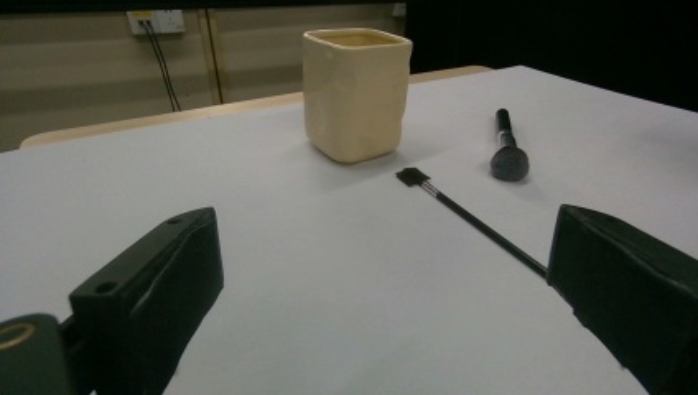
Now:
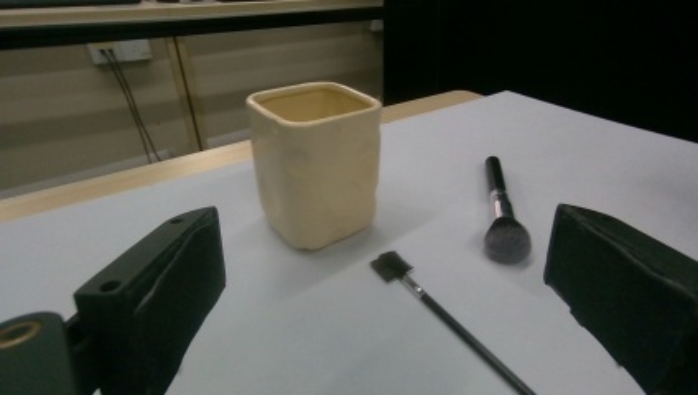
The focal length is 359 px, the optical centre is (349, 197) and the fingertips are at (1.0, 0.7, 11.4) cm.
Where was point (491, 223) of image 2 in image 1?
[497, 151]
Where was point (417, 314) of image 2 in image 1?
[433, 206]
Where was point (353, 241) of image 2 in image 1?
[381, 160]
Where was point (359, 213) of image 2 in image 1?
[389, 135]
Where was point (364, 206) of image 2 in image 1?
[393, 130]
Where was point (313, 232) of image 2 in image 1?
[351, 146]
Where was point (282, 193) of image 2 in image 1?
[328, 109]
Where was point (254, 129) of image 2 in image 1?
[308, 57]
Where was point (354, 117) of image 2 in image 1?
[393, 48]
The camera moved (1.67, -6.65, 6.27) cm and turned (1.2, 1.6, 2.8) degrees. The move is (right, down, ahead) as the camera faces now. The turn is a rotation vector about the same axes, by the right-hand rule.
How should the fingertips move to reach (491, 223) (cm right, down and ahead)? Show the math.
Match in image 1: (497, 151)
Lens distortion: small
With the camera's turn undone = (497, 151) rotated by (-1.2, -1.6, -2.8) degrees = (483, 152)
Shift in y = 152 − 223 = -71 px
Pixels from centre = 152 − 197 = -45 px
Depth = (focal length × move down − pixels from centre × move ahead) ÷ shift = (359 × (-6.65) − (-45) × 6.27) ÷ (-71) = (-2387.35 − (-282.15)) ÷ (-71) = -2105.2 ÷ (-71) = 29.7 cm
Right of the camera = (x − centre x) × depth ÷ focal length = (491 − 349) × 29.7 ÷ 359 = 11.7 cm
Down from the camera = (y − centre y) × depth ÷ focal length = (223 − 197) × 29.7 ÷ 359 = 2.2 cm
From the fingertips = (right, down, depth) − fingertips = (11.7, 2.2, 29.7) − (1.0, 0.7, 11.4) = (10.7, 1.5, 18.3) cm
Between the fingers? no
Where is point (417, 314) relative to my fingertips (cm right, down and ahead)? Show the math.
Match in image 1: (433, 206)
Lens distortion: small
With the camera's turn undone = (433, 206) rotated by (-1.2, -1.6, -2.8) degrees = (423, 210)
Shift in y = 210 − 314 = -104 px
Pixels from centre = 210 − 197 = 13 px
Depth = (focal length × move down − pixels from centre × move ahead) ÷ shift = (359 × (-6.65) − 13 × 6.27) ÷ (-104) = (-2387.35 − 81.51) ÷ (-104) = -2468.86 ÷ (-104) = 23.7 cm
Right of the camera = (x − centre x) × depth ÷ focal length = (417 − 349) × 23.7 ÷ 359 = 4.5 cm
Down from the camera = (y − centre y) × depth ÷ focal length = (314 − 197) × 23.7 ÷ 359 = 7.7 cm
From the fingertips = (right, down, depth) − fingertips = (4.5, 7.7, 23.7) − (1.0, 0.7, 11.4) = (3.5, 7.0, 12.3) cm
Between the fingers? no
